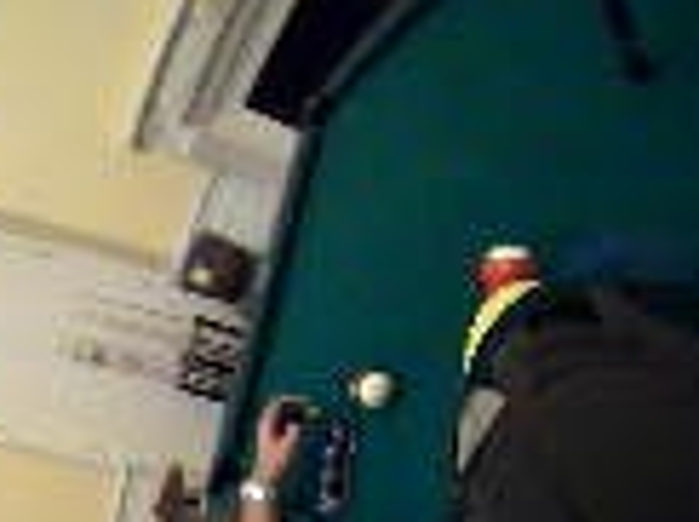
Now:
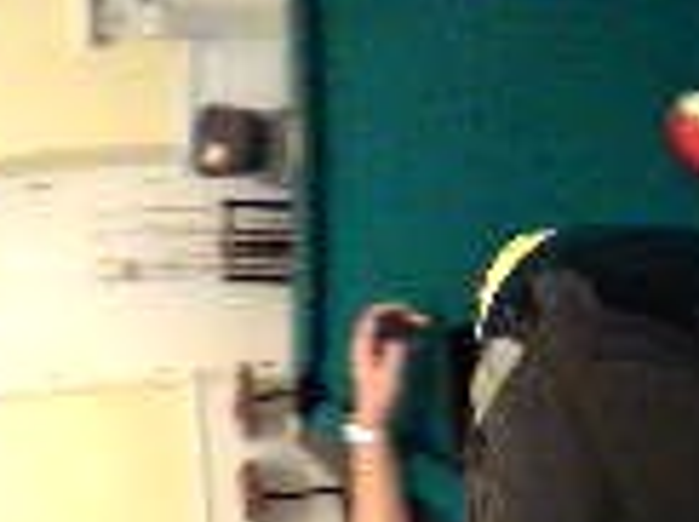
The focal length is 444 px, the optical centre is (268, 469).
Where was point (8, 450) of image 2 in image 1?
out of view
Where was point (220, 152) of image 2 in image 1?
[205, 274]
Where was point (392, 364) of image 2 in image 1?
[289, 439]
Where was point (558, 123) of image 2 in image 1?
[429, 275]
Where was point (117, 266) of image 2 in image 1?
[85, 347]
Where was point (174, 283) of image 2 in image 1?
[131, 377]
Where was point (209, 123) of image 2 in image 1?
[203, 247]
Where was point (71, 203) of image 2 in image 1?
[64, 277]
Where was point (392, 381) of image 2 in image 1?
[287, 452]
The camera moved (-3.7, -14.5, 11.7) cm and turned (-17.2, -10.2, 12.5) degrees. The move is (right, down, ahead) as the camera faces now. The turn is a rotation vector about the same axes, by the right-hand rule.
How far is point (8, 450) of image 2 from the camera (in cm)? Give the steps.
Match in image 1: out of view, so can't triangulate
Depth ≈ 243.4 cm
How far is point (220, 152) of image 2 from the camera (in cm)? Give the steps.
Match in image 1: (205, 274)
Lens distortion: too large to triangulate
Depth ≈ 207.1 cm
